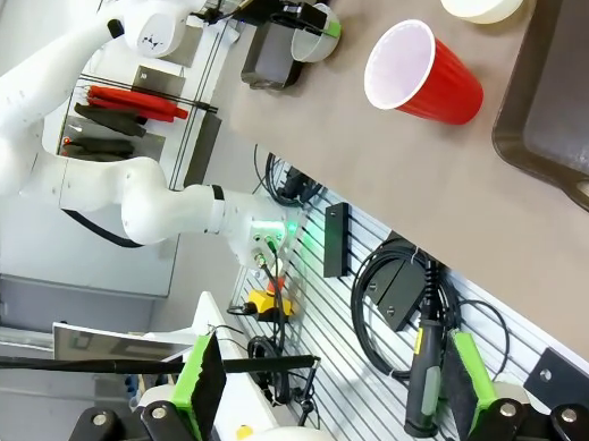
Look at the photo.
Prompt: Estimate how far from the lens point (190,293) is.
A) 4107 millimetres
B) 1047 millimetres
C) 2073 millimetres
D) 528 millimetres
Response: A

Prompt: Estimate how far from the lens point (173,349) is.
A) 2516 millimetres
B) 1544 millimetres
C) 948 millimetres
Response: C

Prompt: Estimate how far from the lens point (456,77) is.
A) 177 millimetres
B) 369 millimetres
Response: B

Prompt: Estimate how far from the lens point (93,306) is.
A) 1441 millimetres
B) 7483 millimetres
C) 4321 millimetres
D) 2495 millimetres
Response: C

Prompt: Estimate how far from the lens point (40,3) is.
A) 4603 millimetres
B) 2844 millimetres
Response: B

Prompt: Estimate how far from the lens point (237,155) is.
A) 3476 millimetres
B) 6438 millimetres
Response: A

